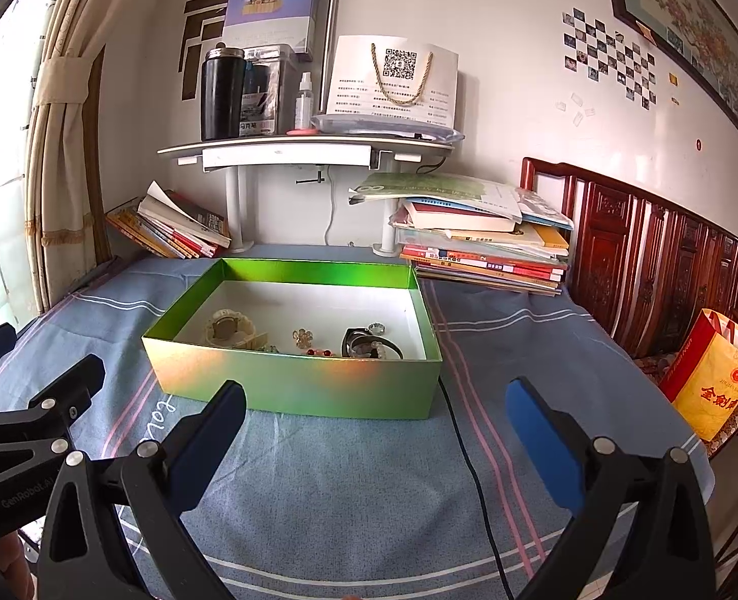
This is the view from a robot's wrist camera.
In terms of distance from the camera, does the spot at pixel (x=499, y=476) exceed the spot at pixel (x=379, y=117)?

nope

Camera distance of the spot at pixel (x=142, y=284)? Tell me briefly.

About 47.4cm.

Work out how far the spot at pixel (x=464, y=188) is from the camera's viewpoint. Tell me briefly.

Looks like 47.5cm.

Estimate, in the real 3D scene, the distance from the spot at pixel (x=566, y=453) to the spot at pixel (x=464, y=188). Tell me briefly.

roughly 48.1cm

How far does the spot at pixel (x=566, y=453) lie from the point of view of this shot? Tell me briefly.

Maybe 6.3cm.

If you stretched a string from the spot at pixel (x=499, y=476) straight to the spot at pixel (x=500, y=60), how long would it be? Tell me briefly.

Roughly 80.2cm.

